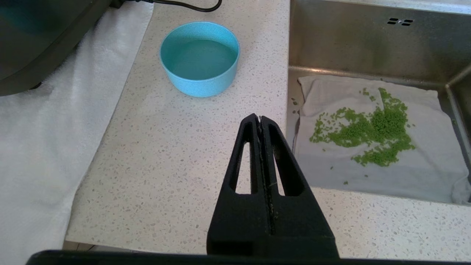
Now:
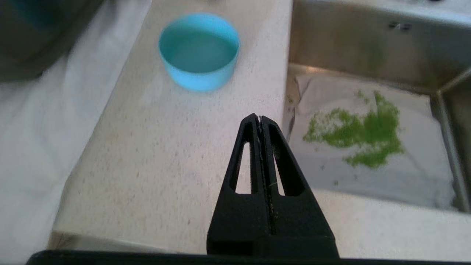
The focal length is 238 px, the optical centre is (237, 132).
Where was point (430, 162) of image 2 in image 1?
[443, 157]
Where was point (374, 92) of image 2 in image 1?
[380, 89]
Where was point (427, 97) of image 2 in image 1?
[435, 91]
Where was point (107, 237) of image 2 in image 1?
[117, 245]
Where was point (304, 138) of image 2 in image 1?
[311, 139]
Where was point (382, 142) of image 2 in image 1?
[391, 140]
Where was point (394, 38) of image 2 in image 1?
[396, 34]
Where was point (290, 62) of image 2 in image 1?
[291, 63]
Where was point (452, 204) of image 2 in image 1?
[468, 200]
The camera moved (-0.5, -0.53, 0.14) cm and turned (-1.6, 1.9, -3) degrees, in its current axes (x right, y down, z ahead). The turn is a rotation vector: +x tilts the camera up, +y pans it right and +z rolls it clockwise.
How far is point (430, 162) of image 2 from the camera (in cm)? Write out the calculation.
Same point in image 1: (443, 157)
Lens distortion: small
Corrected for the turn = (443, 157) rotated by (1.6, -1.9, 3) degrees = (428, 160)
Parallax in x = 428 − 430 = -2 px, too small to triangulate
Depth by eye ≈ 63.2 cm
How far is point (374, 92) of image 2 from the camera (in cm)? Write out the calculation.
Same point in image 1: (380, 89)
Lens distortion: small
Corrected for the turn = (380, 89) rotated by (1.6, -1.9, 3) degrees = (372, 90)
Parallax in x = 372 − 374 = -2 px, too small to triangulate
Depth by eye ≈ 67.9 cm
